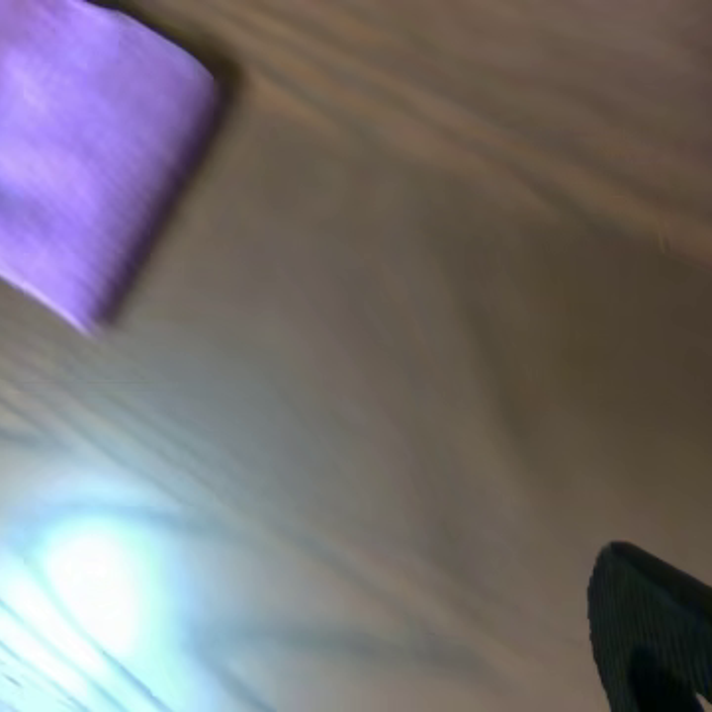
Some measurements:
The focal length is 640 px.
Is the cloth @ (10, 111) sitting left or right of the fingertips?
left
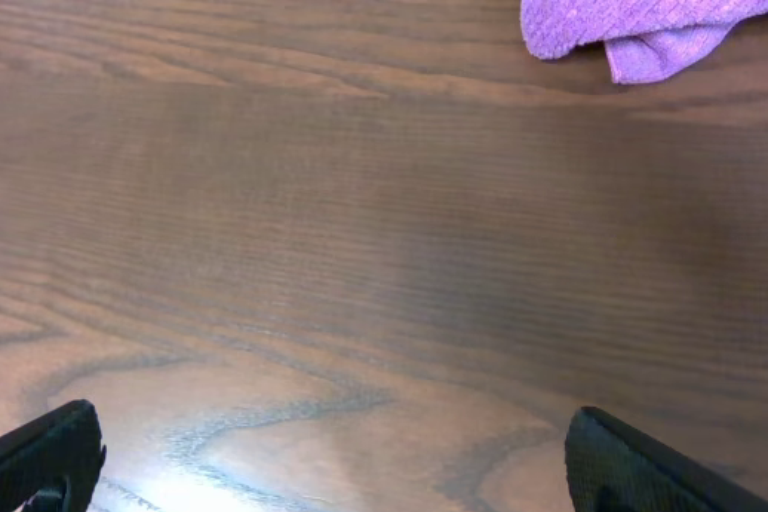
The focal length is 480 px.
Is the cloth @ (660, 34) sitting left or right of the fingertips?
right
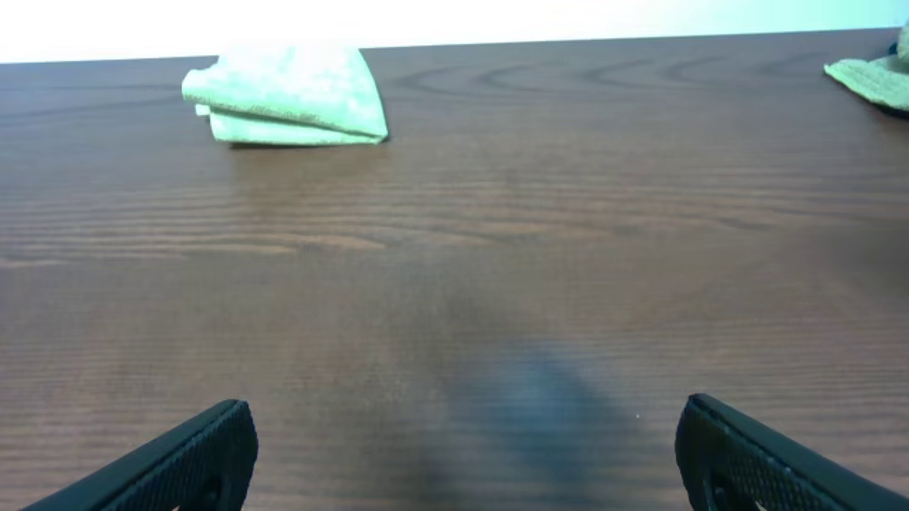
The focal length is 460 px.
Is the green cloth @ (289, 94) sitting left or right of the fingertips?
left
